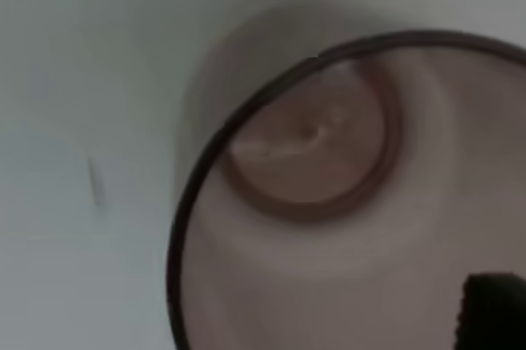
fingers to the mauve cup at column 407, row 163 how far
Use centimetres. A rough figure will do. Close to 13 centimetres.
